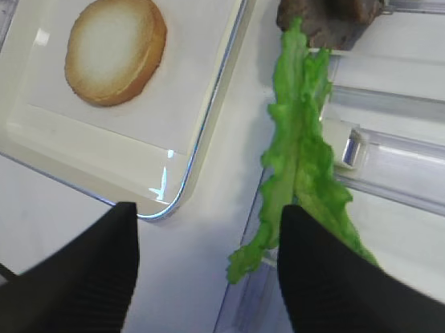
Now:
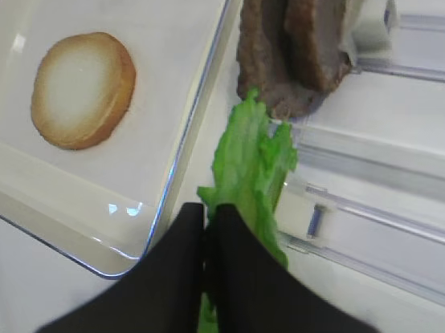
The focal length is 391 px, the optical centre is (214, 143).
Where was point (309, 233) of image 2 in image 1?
[345, 160]
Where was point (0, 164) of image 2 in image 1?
[35, 126]
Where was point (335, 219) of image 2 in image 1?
[367, 152]
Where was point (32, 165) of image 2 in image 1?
[66, 124]
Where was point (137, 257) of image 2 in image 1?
[171, 202]
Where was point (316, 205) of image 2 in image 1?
[352, 131]
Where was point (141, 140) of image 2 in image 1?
[173, 93]
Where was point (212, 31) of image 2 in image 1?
out of view
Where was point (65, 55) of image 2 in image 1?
[97, 16]
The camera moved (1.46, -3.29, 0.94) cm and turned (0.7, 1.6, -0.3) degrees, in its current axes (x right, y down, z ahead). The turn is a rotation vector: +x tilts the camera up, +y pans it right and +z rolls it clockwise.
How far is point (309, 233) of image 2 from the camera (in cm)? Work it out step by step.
Same point in image 1: (345, 160)
Lens distortion: small
Corrected for the turn = (345, 160) rotated by (-0.7, -1.6, 0.3) degrees = (333, 165)
Disparity in y = 165 - 233 = -68 px
Pixels from centre = 165 - 143 = 22 px
Depth = (focal length × move down - pixels from centre × move ahead) / disparity = (391 × (-3.29) - 22 × 0.94) / (-68) = (-1286.39 - 20.68) / (-68) = -1307.07 / (-68) = 19.2 cm
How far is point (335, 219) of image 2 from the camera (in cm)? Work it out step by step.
Same point in image 1: (367, 152)
Lens distortion: small
Corrected for the turn = (367, 152) rotated by (-0.7, -1.6, 0.3) degrees = (355, 157)
Disparity in y = 157 - 219 = -62 px
Pixels from centre = 157 - 143 = 14 px
Depth = (focal length × move down - pixels from centre × move ahead) / disparity = (391 × (-3.29) - 14 × 0.94) / (-62) = (-1286.39 - 13.16) / (-62) = -1299.55 / (-62) = 21.0 cm
